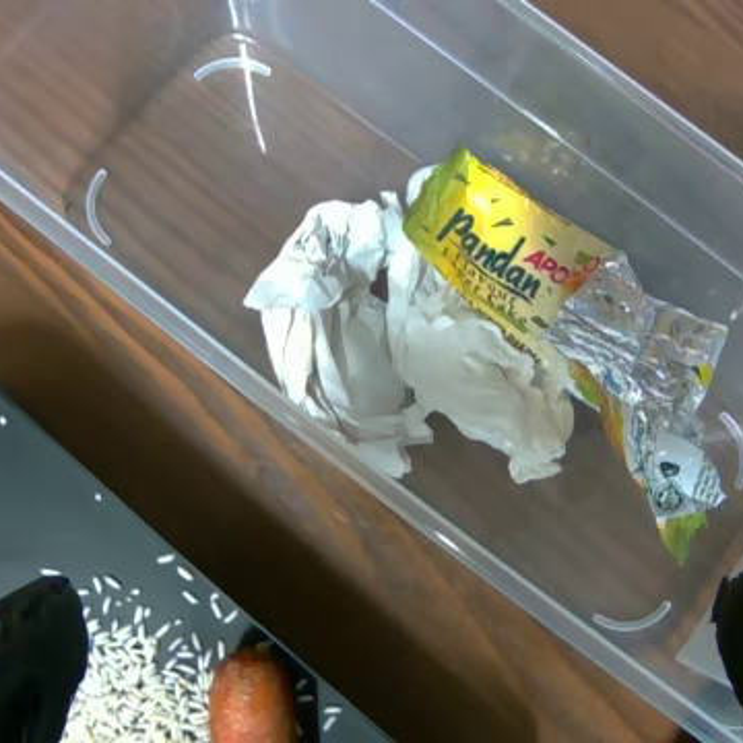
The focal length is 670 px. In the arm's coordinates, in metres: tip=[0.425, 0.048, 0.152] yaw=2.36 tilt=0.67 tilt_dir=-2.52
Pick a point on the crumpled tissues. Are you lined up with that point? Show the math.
Crumpled tissues: at (393, 360)
Where the gripper would land, going straight down: (336, 547)
Offset right in the image ~ 0.017 m
Offset up in the image ~ 0.067 m
Image right, in the arm's axes = (cos(yaw), sin(yaw)) = (cos(2.36), sin(2.36)) = (-0.710, 0.704)
Image up, in the arm's axes = (-sin(yaw), cos(yaw)) = (-0.704, -0.710)
Move = offset right * image right + offset up * image up = 0.017 * (-0.710, 0.704) + 0.067 * (-0.704, -0.710) = (-0.059, -0.036) m
New position = tip + move = (0.425, 0.048) + (-0.059, -0.036) = (0.366, 0.012) m
Length of the move = sqrt((-0.059)**2 + (-0.036)**2) = 0.069 m
Lined up (within 0.02 m)? 0.069 >= 0.02, so no
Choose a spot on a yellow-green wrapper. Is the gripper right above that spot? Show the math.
Yellow-green wrapper: at (547, 269)
Where the gripper would land, going straight down: (336, 547)
Offset right in the image ~ 0.070 m
Offset up in the image ~ 0.099 m
Image right, in the arm's axes = (cos(yaw), sin(yaw)) = (cos(2.36), sin(2.36)) = (-0.710, 0.704)
Image up, in the arm's axes = (-sin(yaw), cos(yaw)) = (-0.704, -0.710)
Move = offset right * image right + offset up * image up = 0.070 * (-0.710, 0.704) + 0.099 * (-0.704, -0.710) = (-0.119, -0.021) m
New position = tip + move = (0.425, 0.048) + (-0.119, -0.021) = (0.306, 0.027) m
Length of the move = sqrt((-0.119)**2 + (-0.021)**2) = 0.121 m
Lined up (within 0.02 m)? 0.121 >= 0.02, so no
